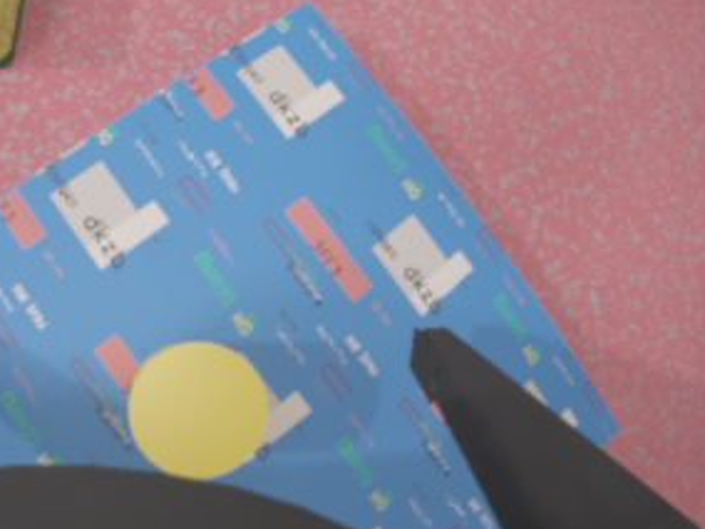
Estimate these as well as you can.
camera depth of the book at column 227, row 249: 5.8 inches.
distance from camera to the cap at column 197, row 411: 4.5 inches.
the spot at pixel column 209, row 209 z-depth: 5.8 inches.
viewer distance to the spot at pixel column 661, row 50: 9.2 inches.
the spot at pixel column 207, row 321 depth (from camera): 5.6 inches.
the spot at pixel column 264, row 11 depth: 7.0 inches.
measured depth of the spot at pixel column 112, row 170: 5.5 inches.
